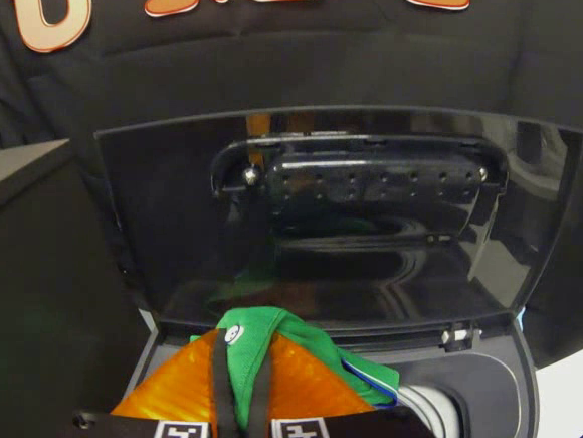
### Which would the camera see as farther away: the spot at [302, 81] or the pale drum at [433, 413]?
The spot at [302, 81]

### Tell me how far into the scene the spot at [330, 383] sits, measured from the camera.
Approx. 9.9 centimeters

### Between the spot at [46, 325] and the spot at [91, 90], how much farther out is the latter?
Approx. 47.5 centimeters

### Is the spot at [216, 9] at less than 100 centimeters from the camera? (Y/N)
Y

